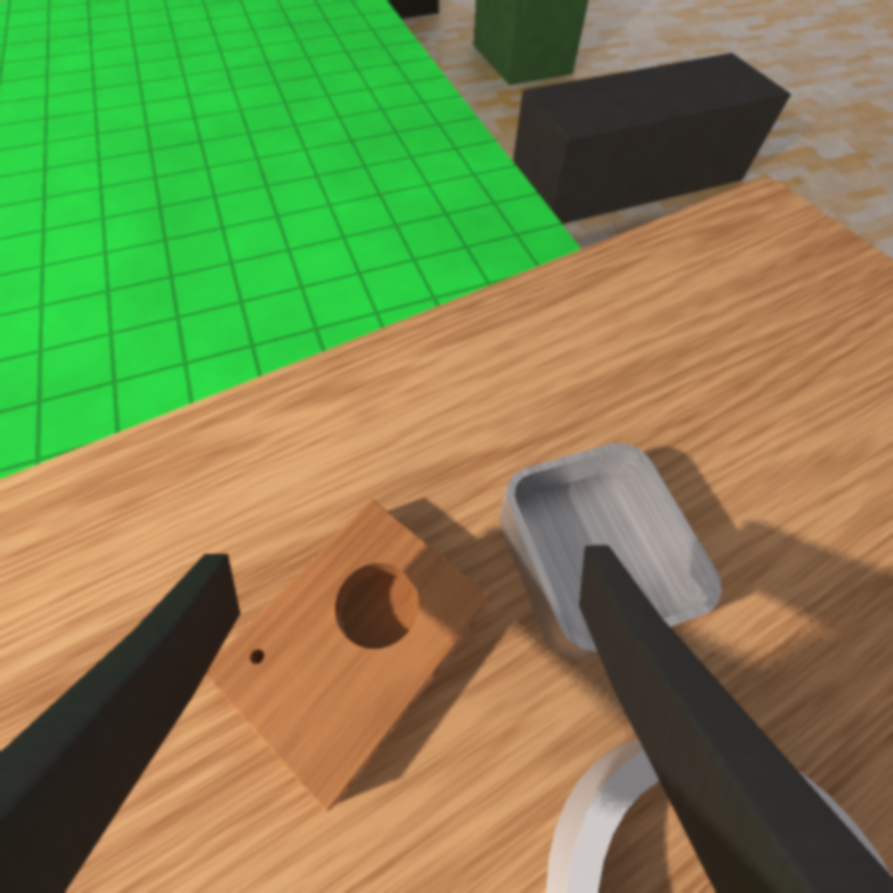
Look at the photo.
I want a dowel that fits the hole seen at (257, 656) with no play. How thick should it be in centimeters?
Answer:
0.5
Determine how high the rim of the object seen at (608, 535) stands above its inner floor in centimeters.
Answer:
2.2
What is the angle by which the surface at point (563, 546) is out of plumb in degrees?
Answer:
90
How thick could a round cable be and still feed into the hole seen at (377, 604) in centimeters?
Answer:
2.9
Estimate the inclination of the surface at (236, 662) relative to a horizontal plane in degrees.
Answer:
0
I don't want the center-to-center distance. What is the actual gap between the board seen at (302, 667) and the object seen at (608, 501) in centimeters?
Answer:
1.7
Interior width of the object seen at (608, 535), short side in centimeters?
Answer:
5.5
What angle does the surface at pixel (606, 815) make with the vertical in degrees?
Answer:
90
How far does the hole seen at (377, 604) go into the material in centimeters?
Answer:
1.5
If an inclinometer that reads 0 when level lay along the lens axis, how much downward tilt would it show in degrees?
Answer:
60
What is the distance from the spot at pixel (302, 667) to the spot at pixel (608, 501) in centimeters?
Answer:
13.5
